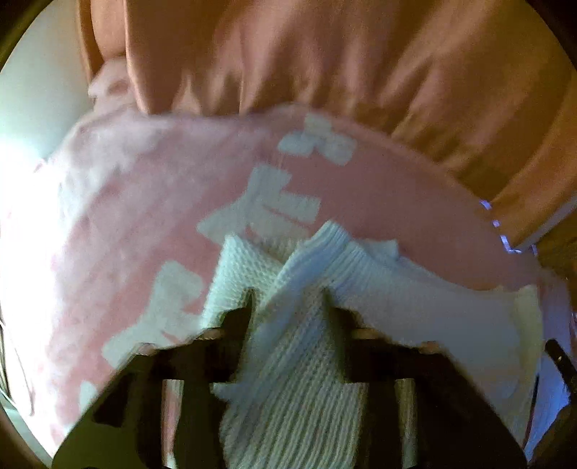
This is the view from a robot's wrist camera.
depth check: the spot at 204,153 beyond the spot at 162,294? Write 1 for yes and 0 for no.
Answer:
1
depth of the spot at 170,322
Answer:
13.8 cm
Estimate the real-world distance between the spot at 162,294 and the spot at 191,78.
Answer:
26.8 cm
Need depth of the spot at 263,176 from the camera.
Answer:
22.5 cm
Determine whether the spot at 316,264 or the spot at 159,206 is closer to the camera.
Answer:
the spot at 316,264
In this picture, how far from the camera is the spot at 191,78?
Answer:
22.0 cm
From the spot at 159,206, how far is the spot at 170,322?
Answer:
11.2 cm
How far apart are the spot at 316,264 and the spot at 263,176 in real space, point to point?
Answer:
11.8 cm
